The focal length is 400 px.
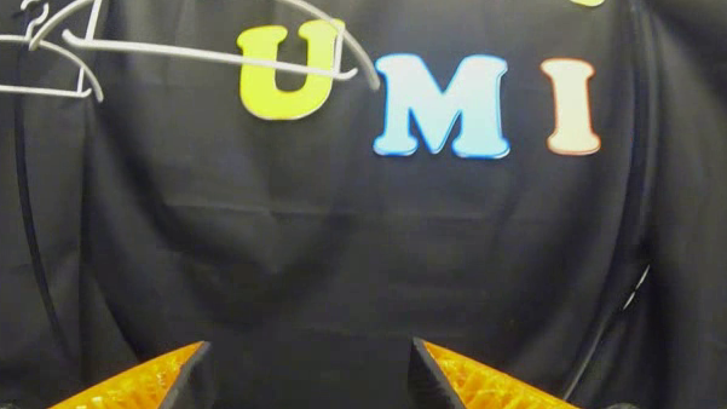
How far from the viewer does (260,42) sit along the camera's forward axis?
3.205ft

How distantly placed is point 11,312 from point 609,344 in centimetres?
171.9

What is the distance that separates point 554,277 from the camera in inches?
38.73

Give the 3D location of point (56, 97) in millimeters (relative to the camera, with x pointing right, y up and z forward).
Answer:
(-852, 336, 794)

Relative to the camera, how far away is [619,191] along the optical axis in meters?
0.924

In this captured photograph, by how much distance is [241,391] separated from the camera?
1028mm

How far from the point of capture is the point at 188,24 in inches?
38.55

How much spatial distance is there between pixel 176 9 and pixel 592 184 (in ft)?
4.500

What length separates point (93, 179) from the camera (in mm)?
928

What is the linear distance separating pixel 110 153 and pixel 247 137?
43.4cm

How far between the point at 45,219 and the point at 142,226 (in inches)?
11.42

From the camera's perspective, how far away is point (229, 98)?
3.107ft

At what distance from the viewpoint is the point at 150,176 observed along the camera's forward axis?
974 mm

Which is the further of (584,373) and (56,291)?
(584,373)

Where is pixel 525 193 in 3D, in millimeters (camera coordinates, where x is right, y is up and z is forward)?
(431, 30, 963)

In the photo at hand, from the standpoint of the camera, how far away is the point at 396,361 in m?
1.019

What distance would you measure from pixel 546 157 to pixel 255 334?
0.962 meters

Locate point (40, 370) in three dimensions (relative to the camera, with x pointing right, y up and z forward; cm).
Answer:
(-88.6, -56.5, 71.5)

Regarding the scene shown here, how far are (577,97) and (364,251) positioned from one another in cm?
75.1
